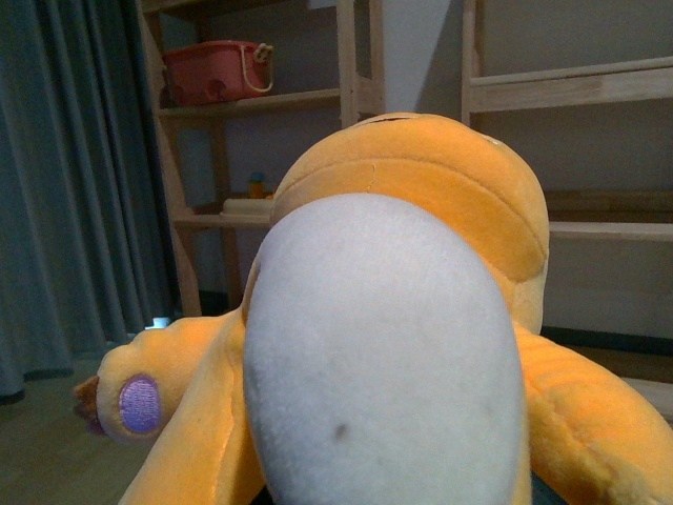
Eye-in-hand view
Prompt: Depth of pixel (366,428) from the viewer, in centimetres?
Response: Approximately 8.7 centimetres.

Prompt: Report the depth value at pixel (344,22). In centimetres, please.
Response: It's 85.2 centimetres away.

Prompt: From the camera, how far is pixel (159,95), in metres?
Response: Approximately 1.143 metres.

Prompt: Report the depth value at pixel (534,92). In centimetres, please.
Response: It's 81.5 centimetres away.

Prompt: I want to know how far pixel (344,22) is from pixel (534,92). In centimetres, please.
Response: 40.6 centimetres or so.

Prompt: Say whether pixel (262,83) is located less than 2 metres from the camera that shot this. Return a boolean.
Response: True

